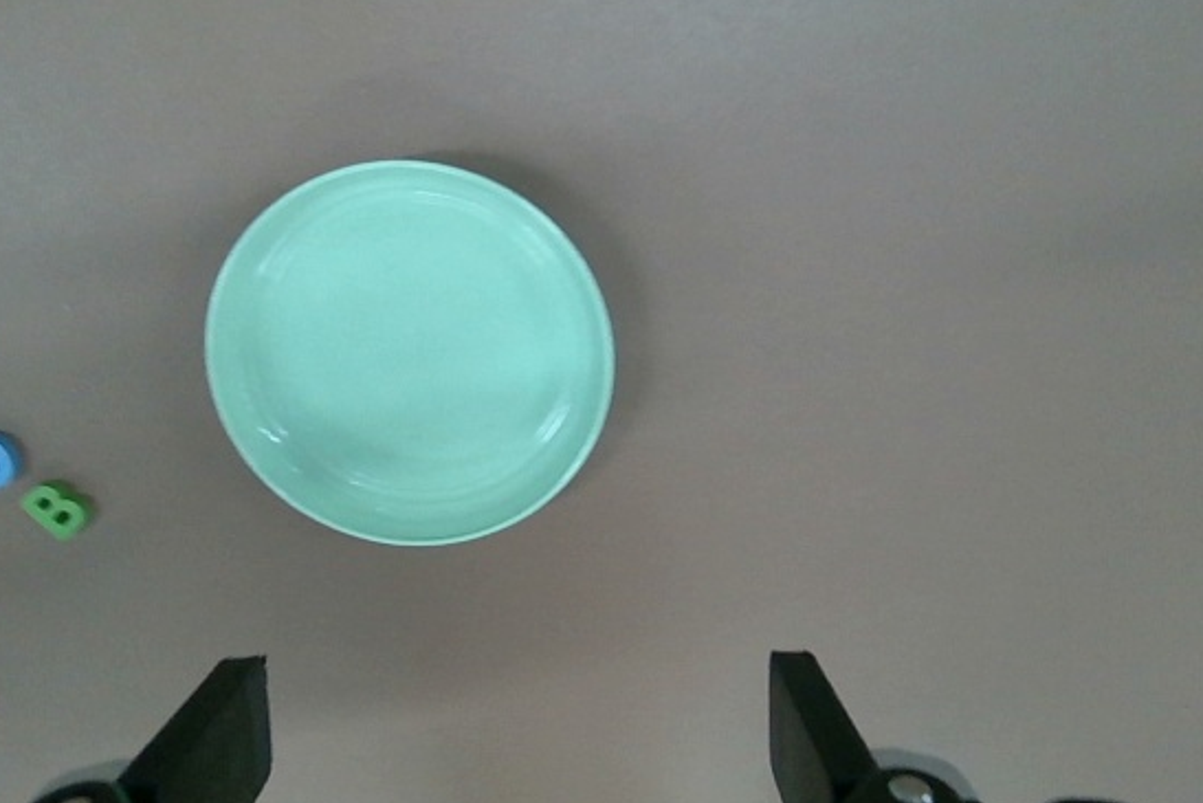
Question: I'm about to grab the green plate at <410, 339>. How wide is it?
Answer: 19.7 centimetres

Question: What is the depth value of the green plate at <410, 339>?
Answer: 43.7 centimetres

